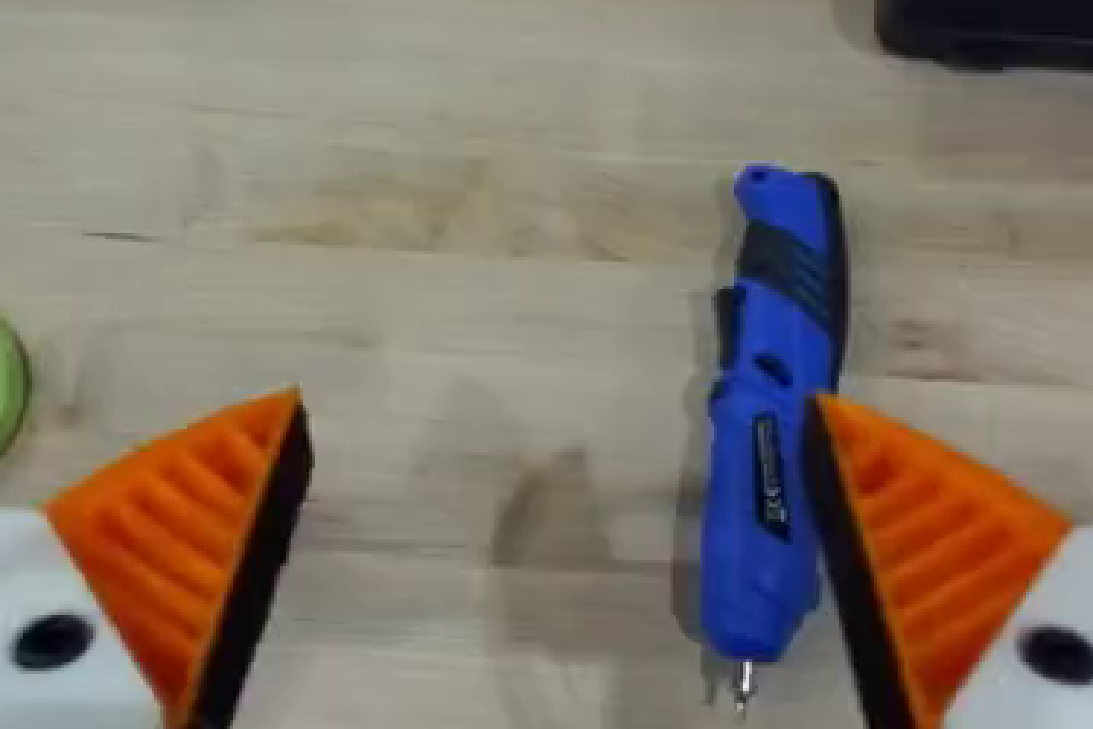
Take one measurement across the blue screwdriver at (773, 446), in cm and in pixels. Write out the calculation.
Physical span ≈ 20.0 cm
Opposite edges: (761, 664), (789, 172)
Apparent span = √((789 - 761)² + (664 - 172)²) = 493 px
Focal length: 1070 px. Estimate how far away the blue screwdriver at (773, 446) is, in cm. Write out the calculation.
Distance = focal length · physical span / apparent span = 1070 · 20.0 / 493 = 43.4 cm
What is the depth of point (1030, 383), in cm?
45.9
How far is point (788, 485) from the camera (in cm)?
41.6
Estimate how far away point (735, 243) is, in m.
0.478
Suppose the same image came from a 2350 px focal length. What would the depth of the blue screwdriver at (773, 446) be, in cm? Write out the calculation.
Distance = focal length · physical span / apparent span = 2350 · 20.0 / 493 = 95.3 cm
